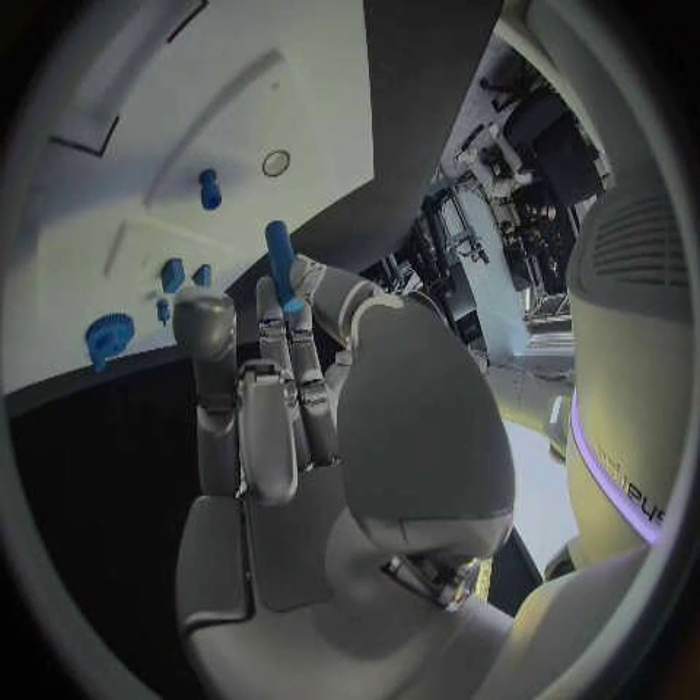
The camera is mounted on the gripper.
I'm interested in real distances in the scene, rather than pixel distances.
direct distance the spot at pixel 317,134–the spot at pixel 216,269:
161 mm.
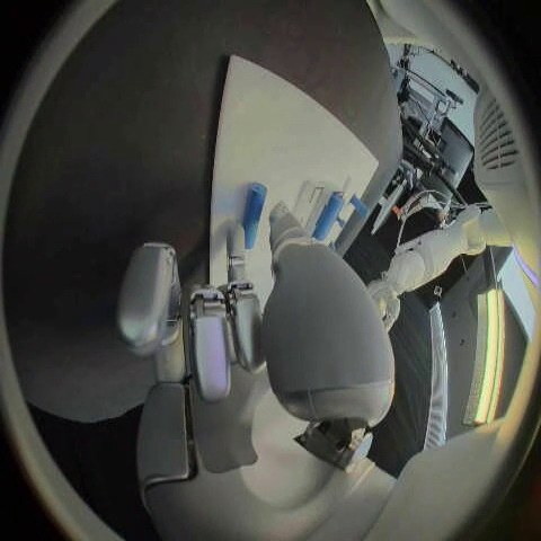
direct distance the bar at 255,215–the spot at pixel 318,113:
99 mm.
